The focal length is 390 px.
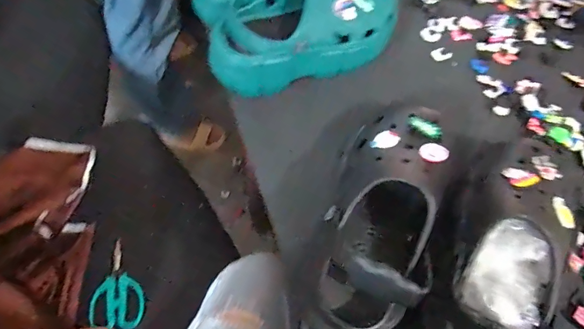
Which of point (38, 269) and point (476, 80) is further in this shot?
point (38, 269)

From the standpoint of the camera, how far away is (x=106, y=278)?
2.351 feet

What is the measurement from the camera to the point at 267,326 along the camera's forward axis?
607 mm

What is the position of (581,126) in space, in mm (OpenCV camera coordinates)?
(395, -51, 510)

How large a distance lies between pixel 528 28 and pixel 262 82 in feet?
1.439

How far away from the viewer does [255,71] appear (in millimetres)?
487

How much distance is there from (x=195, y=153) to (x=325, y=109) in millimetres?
867

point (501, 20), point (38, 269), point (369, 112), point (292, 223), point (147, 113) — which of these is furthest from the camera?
point (147, 113)

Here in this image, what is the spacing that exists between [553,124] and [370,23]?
0.281 metres

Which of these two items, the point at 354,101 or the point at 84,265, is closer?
the point at 354,101

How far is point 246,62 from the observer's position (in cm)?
48.1

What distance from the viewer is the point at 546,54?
0.581 meters

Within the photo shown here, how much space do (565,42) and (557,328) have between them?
0.435 metres

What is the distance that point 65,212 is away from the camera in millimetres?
758

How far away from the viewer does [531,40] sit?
58.7 centimetres

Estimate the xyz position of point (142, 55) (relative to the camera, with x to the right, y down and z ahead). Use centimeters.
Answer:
(-39.2, -28.9, 105.0)

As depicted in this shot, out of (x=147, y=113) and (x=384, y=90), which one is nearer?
(x=384, y=90)

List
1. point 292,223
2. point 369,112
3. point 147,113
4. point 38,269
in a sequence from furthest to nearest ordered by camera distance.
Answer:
point 147,113 > point 38,269 > point 369,112 > point 292,223

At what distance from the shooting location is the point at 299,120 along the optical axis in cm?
50.4

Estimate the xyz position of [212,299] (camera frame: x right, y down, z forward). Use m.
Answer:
(-0.122, 0.210, 0.644)

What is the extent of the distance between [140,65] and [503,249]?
1.010 m

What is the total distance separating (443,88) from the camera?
1.764 ft

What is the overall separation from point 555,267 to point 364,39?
0.331 metres
